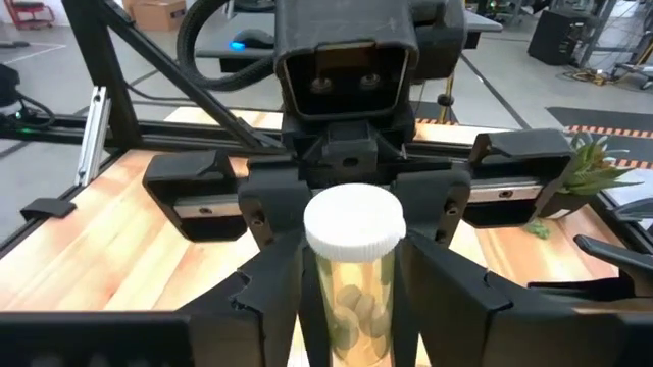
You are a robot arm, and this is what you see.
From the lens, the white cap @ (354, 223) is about 0.08 meters away.
